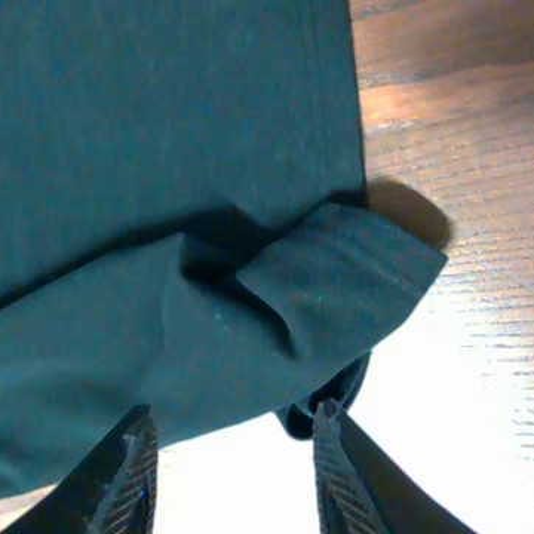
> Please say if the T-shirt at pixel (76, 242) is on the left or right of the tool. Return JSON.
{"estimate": "left"}
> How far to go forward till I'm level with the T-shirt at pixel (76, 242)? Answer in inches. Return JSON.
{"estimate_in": 7.0}
